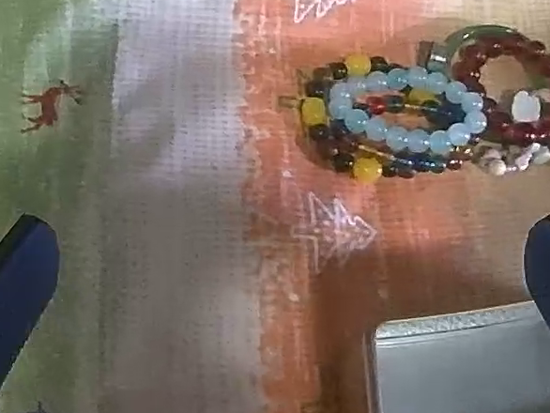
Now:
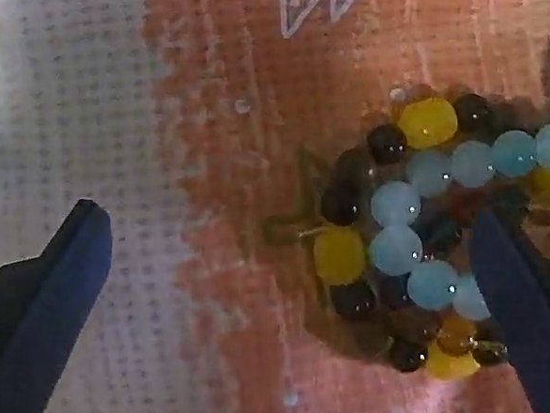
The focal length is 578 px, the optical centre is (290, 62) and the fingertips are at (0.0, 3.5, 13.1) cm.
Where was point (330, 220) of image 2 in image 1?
[309, 96]
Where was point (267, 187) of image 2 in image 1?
[282, 83]
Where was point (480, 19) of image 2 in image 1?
[385, 27]
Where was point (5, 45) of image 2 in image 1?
[163, 6]
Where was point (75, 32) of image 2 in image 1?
[199, 6]
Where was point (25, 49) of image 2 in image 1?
[173, 9]
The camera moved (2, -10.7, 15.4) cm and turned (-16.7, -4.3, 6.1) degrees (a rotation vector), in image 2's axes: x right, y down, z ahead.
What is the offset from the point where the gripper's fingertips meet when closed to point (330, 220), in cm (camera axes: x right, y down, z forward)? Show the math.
Same point in image 1: (309, 96)
Lens distortion: small
Without the rotation = (309, 96) rotated by (16.7, 4.3, -6.1) degrees = (348, -80)
Disparity in y = -80 - 220 = -300 px
Pixels from centre = -80 - 62 = -142 px
Depth = (focal length * move down - pixels from centre * move ahead) / disparity = (578 * (-10.7) - (-142) * 15.4) / (-300) = (-6184.6 - (-2186.8)) / (-300) = -3997.8 / (-300) = 13.3 cm
Right of the camera = (x - centre x) * depth / focal length = (330 - 290) * 13.3 / 578 = 0.9 cm
Down from the camera = (y - centre y) * depth / focal length = (220 - 62) * 13.3 / 578 = 3.6 cm
From the fingertips = (right, down, depth) - fingertips = (0.9, 3.6, 13.3) - (0.0, 3.5, 13.1) = (0.9, 0.1, 0.2) cm
Would the fingertips close on that exact spot? yes
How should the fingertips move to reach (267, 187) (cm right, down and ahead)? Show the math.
Same point in image 1: (282, 83)
Lens distortion: small
Without the rotation = (282, 83) rotated by (16.7, 4.3, -6.1) degrees = (319, -90)
Disparity in y = -90 - 187 = -277 px
Pixels from centre = -90 - 62 = -152 px
Depth = (focal length * move down - pixels from centre * move ahead) / disparity = (578 * (-10.7) - (-152) * 15.4) / (-277) = (-6184.6 - (-2340.8)) / (-277) = -3843.8 / (-277) = 13.9 cm
Right of the camera = (x - centre x) * depth / focal length = (267 - 290) * 13.9 / 578 = -0.6 cm
Down from the camera = (y - centre y) * depth / focal length = (187 - 62) * 13.9 / 578 = 3.0 cm
From the fingertips = (right, down, depth) - fingertips = (-0.6, 3.0, 13.9) - (0.0, 3.5, 13.1) = (-0.6, -0.5, 0.8) cm
Would the fingertips close on that exact spot? maybe
